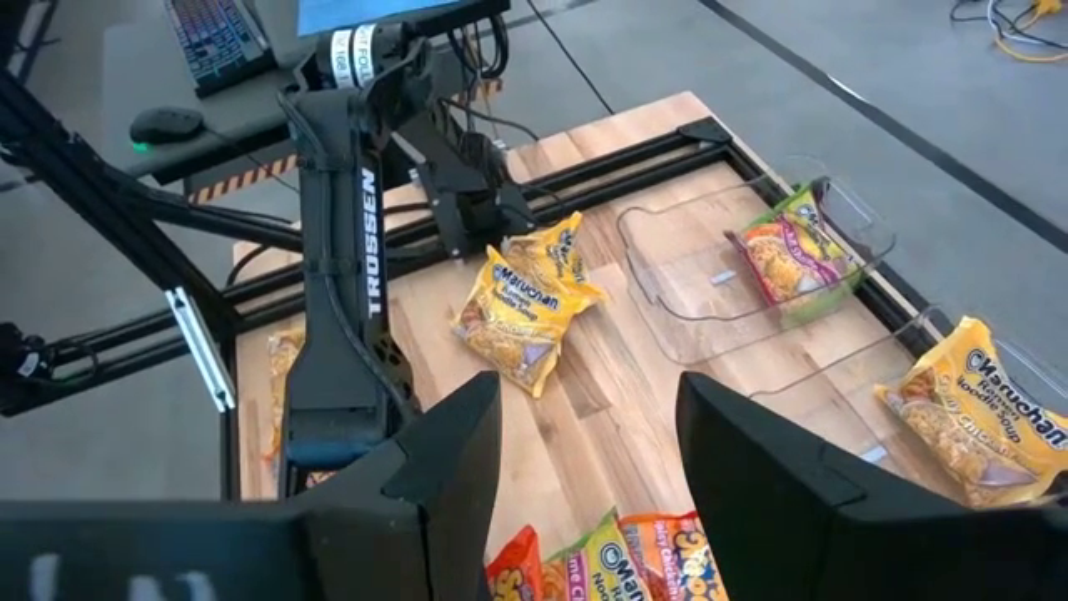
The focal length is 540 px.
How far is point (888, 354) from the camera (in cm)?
58.4
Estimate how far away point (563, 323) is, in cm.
58.8
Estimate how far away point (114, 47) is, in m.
1.20
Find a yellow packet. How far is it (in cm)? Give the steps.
Pixel: (995, 436)
Edges: (938, 458), (1018, 389)
Size in the image = √((1018 - 938)² + (458 - 389)²) = 106 px
Actual size ≈ 8.9 cm
Distance = focal length × actual size / size in the image = 540 × 8.9 / 106 = 45.3 cm
